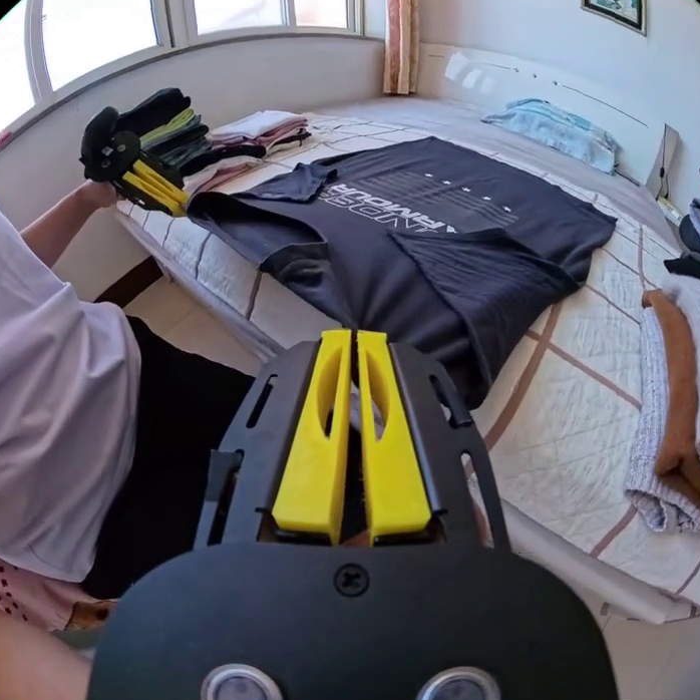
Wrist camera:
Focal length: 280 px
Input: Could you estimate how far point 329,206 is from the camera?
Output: 43.5cm
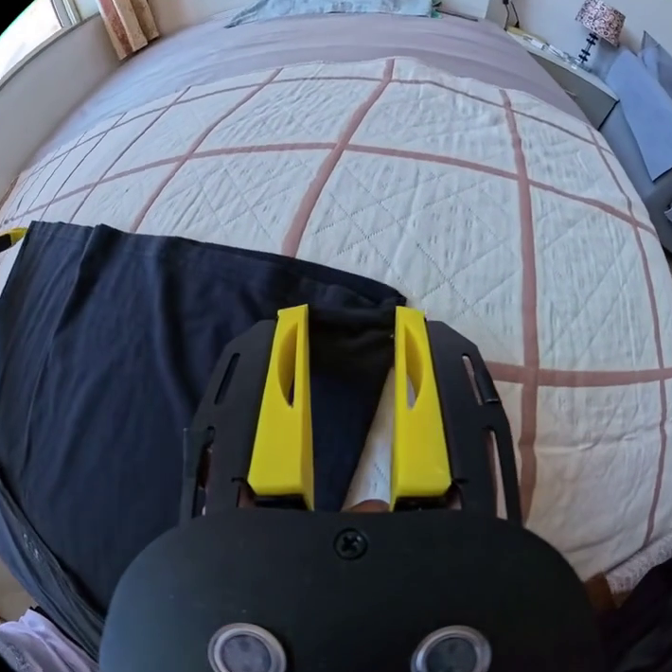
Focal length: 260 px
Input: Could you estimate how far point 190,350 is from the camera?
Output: 15.9cm
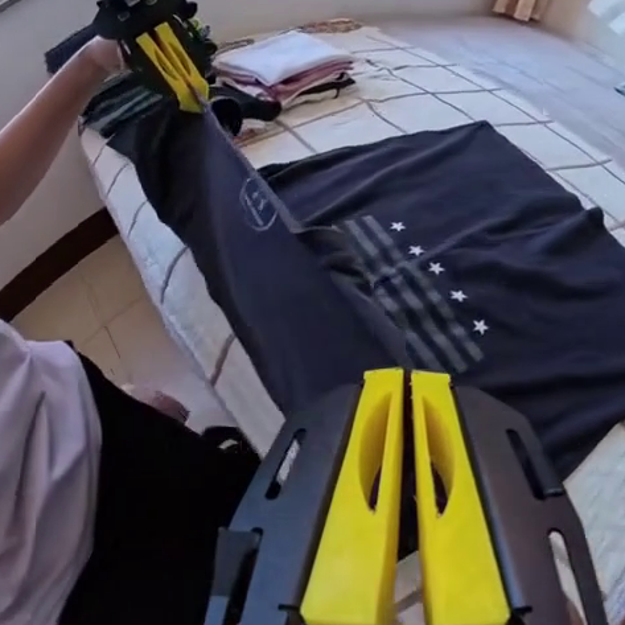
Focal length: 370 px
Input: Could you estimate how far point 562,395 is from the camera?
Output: 34.7cm
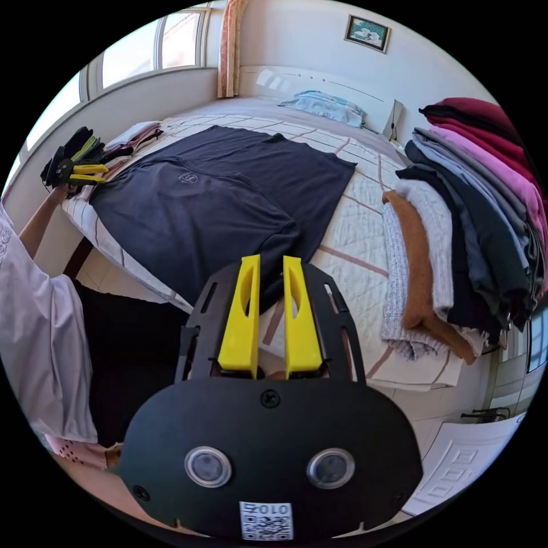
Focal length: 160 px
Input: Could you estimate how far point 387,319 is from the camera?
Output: 18.6cm
